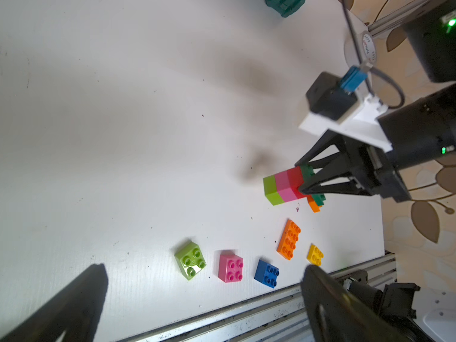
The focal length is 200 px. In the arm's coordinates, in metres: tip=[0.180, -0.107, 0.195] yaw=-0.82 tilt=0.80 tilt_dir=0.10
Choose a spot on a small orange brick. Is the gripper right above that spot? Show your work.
Small orange brick: pixel (292, 231)
Going straight down, the gripper lands at: (125, 222)
Error right in the picture ≈ 0.306 m
Error up in the picture ≈ -0.035 m
Picture right, in the arm's axes = (cos(yaw), sin(yaw)) = (cos(-0.82), sin(-0.82)) = (0.682, -0.731)
Picture up, in the arm's axes = (-sin(yaw), cos(yaw)) = (0.731, 0.682)
Move = error right × picture right + error up × picture up = 0.306 × (0.682, -0.731) + (-0.035) × (0.731, 0.682) = (0.183, -0.248) m
Target = tip + move = (0.180, -0.107) + (0.183, -0.248) = (0.363, -0.355) m
Length of the move = √(0.183² + (-0.248)²) = 0.308 m
Lined up (within 0.02 m)? 0.308 ≥ 0.02, so no
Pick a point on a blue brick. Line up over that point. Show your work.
Blue brick: pixel (266, 272)
Going straight down, the gripper lands at: (125, 222)
Error right in the picture ≈ 0.223 m
Error up in the picture ≈ -0.089 m
Picture right, in the arm's axes = (cos(yaw), sin(yaw)) = (cos(-0.82), sin(-0.82)) = (0.682, -0.731)
Picture up, in the arm's axes = (-sin(yaw), cos(yaw)) = (0.731, 0.682)
Move = error right × picture right + error up × picture up = 0.223 × (0.682, -0.731) + (-0.089) × (0.731, 0.682) = (0.087, -0.224) m
Target = tip + move = (0.180, -0.107) + (0.087, -0.224) = (0.267, -0.331) m
Length of the move = √(0.087² + (-0.224)²) = 0.240 m
Lined up before the move (within 0.02 m)? 0.240 ≥ 0.02, so no
